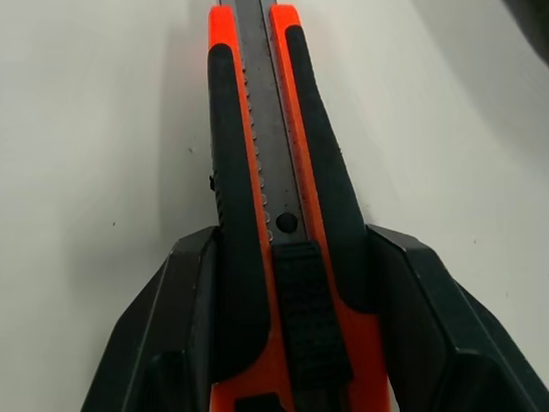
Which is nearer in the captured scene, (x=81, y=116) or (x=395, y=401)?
(x=395, y=401)

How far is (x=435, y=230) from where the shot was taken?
0.11 metres

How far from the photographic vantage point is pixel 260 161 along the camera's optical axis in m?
0.10

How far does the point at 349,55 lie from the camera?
127 millimetres

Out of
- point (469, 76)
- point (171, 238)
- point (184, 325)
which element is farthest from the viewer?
point (469, 76)

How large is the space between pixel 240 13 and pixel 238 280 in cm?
8.7

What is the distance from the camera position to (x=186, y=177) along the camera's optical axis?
103 mm

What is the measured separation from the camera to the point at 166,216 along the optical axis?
0.328ft

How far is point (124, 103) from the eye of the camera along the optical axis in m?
0.11

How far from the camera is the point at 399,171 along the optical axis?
112 millimetres

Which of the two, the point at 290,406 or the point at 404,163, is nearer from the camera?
the point at 290,406

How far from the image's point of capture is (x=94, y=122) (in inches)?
4.36

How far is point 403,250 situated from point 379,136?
5.0cm

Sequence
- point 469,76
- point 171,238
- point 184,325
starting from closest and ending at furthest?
point 184,325
point 171,238
point 469,76

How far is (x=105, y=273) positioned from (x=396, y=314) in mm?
67

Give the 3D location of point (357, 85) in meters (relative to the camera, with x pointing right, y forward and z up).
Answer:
(0.025, 0.122, 0.036)

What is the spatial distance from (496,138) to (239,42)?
8.4cm

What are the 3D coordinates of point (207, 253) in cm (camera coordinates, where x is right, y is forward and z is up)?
(-1.3, 7.6, -0.9)

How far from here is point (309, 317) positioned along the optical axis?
0.257 ft

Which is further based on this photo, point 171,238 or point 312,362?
point 171,238

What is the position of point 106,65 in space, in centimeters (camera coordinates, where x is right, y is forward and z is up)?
(-5.0, 11.7, 4.2)
